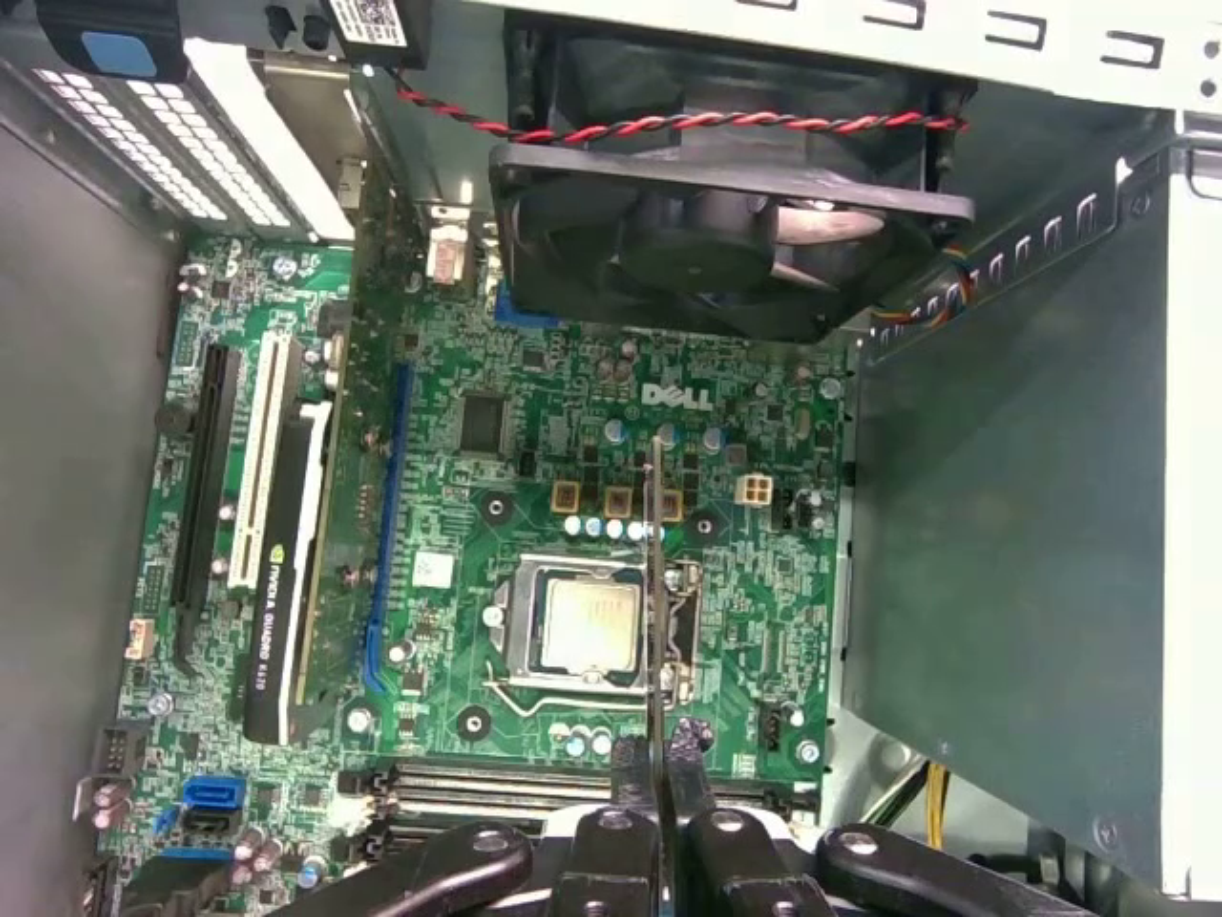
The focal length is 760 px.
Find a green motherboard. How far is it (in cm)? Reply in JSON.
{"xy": [461, 562], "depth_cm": 26.6}
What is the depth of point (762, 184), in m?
0.136
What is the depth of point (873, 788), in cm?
27.7
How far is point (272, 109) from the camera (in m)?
0.185
